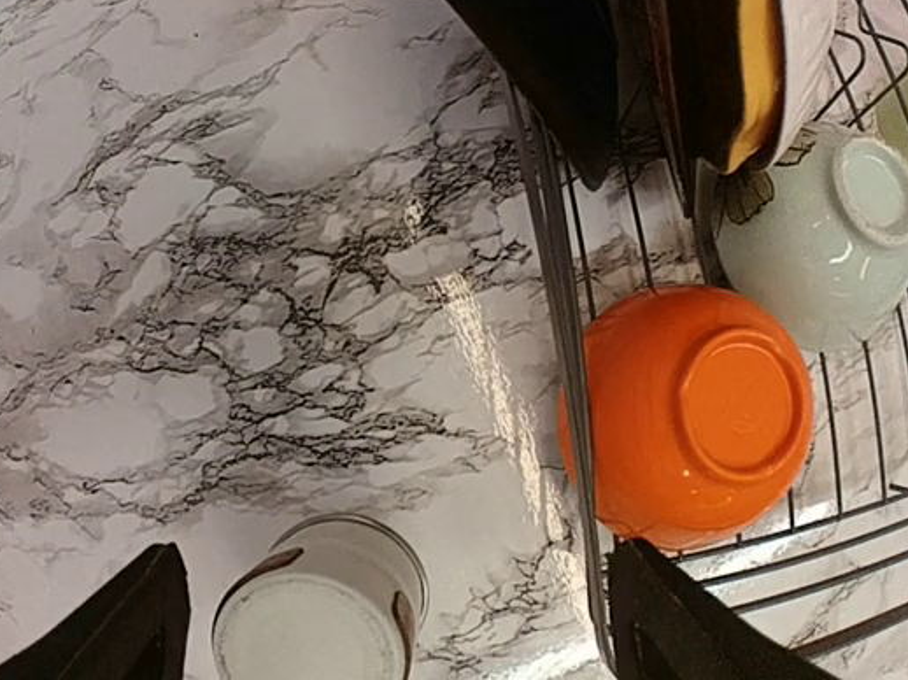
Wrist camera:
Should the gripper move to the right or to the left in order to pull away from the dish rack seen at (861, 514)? Left
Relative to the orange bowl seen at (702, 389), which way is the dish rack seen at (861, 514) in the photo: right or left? Right
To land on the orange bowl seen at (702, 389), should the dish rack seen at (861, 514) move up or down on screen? Up
